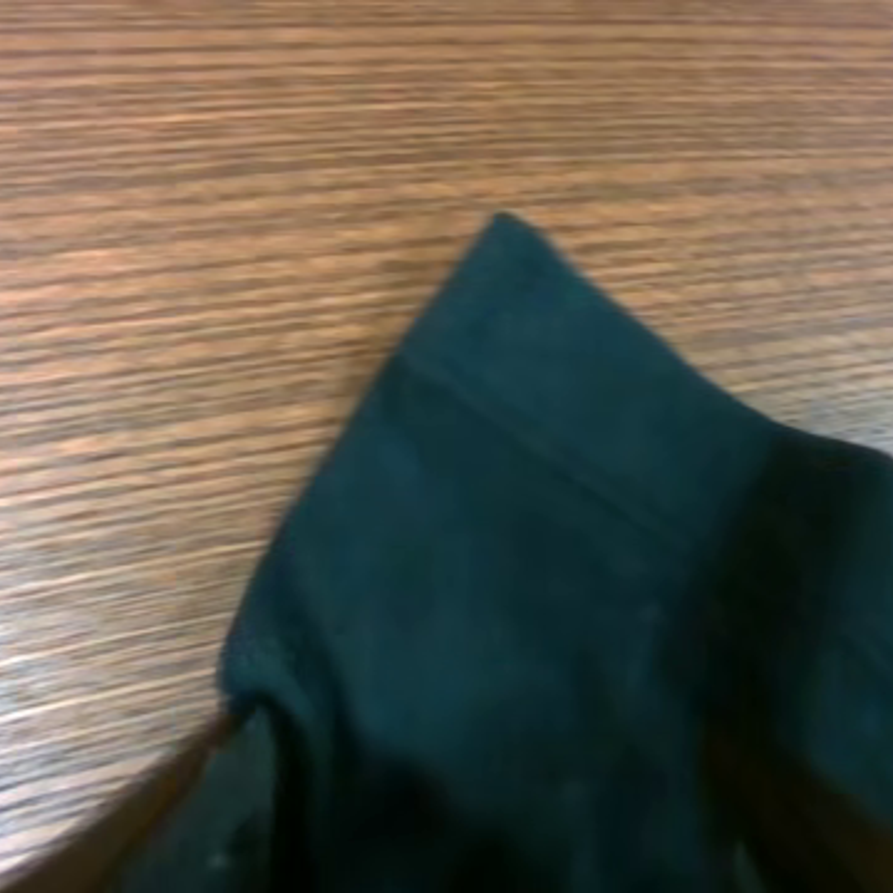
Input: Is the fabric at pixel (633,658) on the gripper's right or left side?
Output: Right, as far as I can tell.
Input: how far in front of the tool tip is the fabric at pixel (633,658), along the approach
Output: Close to 1.6 centimetres.
